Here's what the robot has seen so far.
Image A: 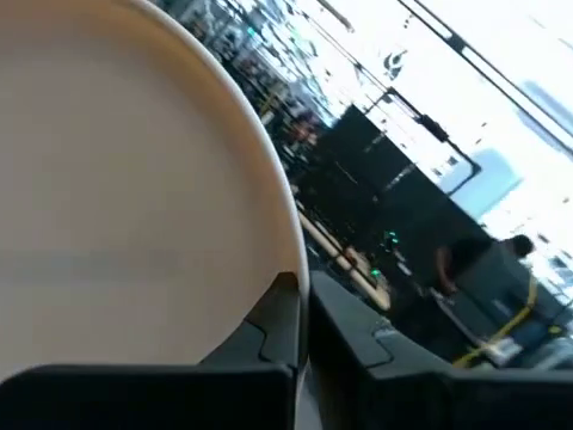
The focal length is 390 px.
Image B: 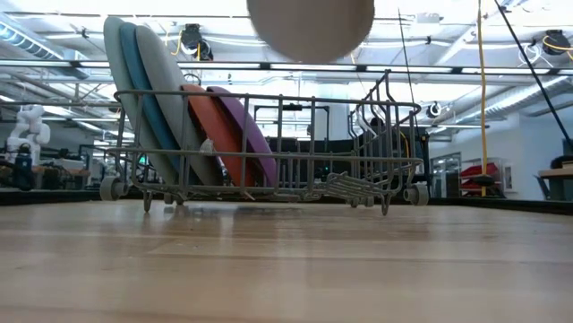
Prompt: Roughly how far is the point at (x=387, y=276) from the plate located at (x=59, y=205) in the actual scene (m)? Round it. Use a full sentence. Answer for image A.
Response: The direct distance between the point at (x=387, y=276) and the plate located at (x=59, y=205) works out to 2.9 m.

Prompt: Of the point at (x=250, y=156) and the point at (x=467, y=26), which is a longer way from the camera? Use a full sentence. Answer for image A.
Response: Measured from the camera, the farther of the point at (x=250, y=156) and the point at (x=467, y=26) is the point at (x=467, y=26).

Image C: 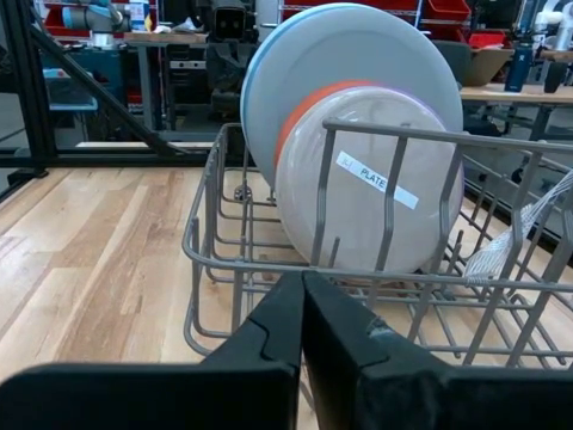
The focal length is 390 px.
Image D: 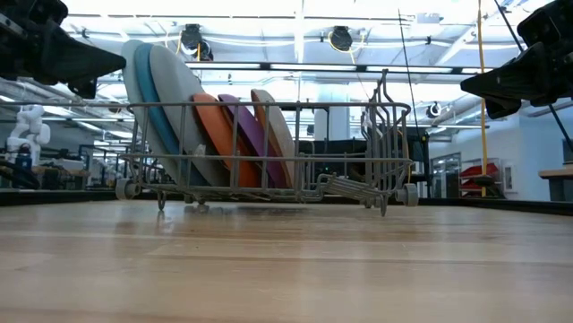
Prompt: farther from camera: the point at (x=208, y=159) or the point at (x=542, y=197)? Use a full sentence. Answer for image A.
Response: Of the point at (x=208, y=159) and the point at (x=542, y=197), the more distant from the viewpoint is the point at (x=542, y=197).

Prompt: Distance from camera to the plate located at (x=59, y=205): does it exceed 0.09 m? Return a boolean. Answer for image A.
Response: True

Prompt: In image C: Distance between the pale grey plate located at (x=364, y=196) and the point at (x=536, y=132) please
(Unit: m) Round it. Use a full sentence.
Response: The actual distance between the pale grey plate located at (x=364, y=196) and the point at (x=536, y=132) is close to 3.5 m.

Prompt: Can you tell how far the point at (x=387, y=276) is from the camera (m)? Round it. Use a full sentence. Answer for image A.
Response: The point at (x=387, y=276) has a depth from the camera of 2.9 m.

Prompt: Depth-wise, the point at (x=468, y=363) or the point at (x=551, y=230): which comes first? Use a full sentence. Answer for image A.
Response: Out of the point at (x=468, y=363) and the point at (x=551, y=230), closest to the camera is the point at (x=468, y=363).

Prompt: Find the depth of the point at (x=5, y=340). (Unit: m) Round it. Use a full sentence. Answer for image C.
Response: The estimated depth of the point at (x=5, y=340) from the camera is 0.3 m.

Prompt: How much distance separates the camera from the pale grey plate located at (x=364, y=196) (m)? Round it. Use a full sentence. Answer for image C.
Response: Measured from the camera, the pale grey plate located at (x=364, y=196) is 0.3 m away.

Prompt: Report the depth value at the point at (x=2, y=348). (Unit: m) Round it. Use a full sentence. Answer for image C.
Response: Measured from the camera, the point at (x=2, y=348) is 0.3 m away.

